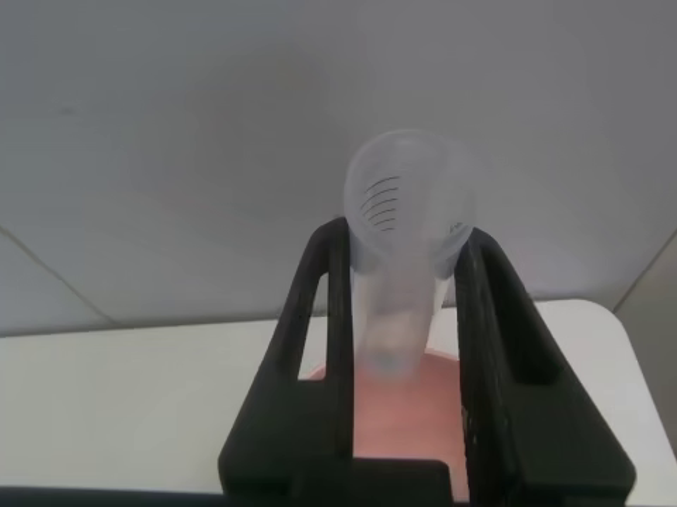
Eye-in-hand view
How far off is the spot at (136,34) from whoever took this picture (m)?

0.176 metres

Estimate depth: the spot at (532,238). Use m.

0.279 metres

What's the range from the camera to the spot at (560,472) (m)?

0.063 metres

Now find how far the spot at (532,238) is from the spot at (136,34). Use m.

0.234 metres

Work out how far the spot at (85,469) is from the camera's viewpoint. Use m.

0.306 metres

